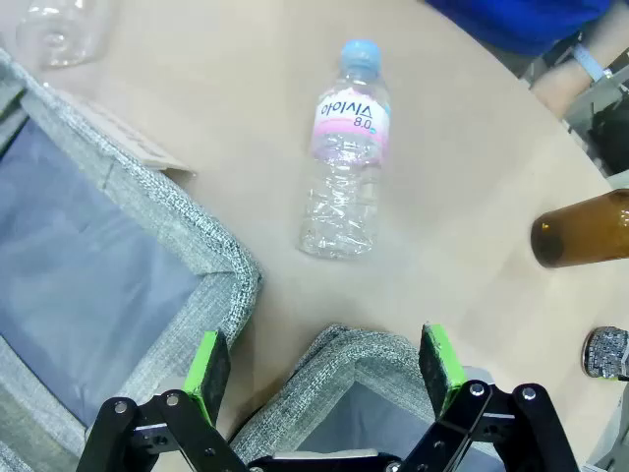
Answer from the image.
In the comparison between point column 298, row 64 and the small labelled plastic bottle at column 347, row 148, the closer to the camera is the small labelled plastic bottle at column 347, row 148.
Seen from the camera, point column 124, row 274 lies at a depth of 23.6 centimeters.
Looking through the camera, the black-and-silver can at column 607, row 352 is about 26.5 centimeters away.
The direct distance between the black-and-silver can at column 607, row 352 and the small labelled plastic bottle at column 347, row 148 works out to 33.5 centimeters.
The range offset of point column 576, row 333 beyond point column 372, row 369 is 5.0 centimeters.
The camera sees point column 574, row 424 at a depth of 28.1 centimeters.
